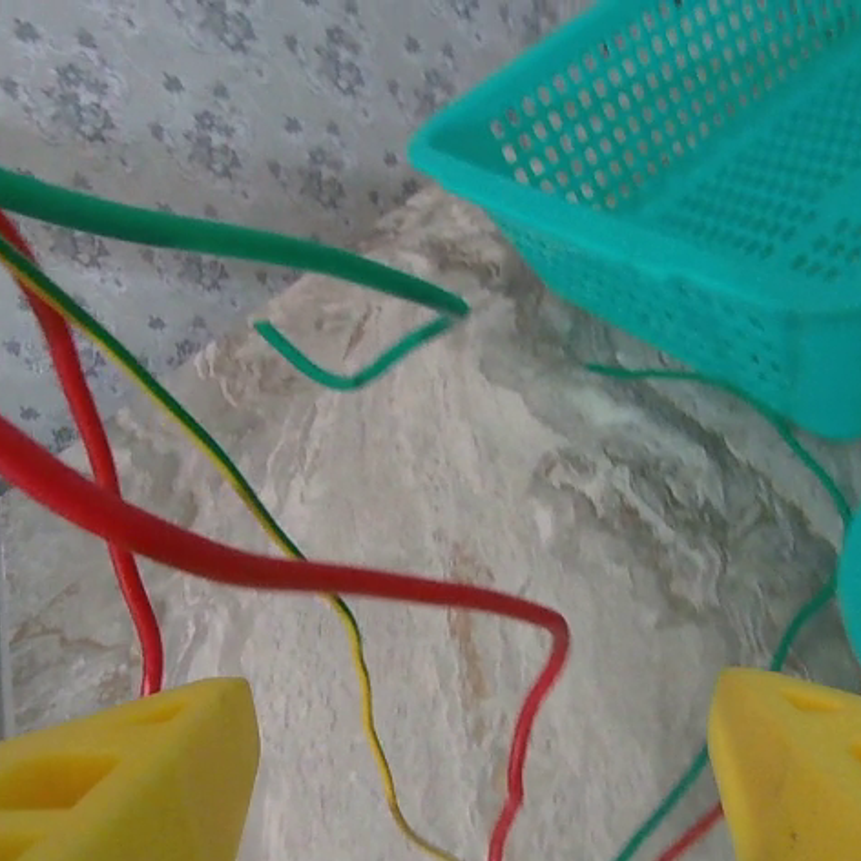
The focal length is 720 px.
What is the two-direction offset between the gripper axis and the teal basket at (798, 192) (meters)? 0.168 metres right, 0.031 metres up
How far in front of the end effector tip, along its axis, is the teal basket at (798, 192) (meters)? roughly 0.318 metres
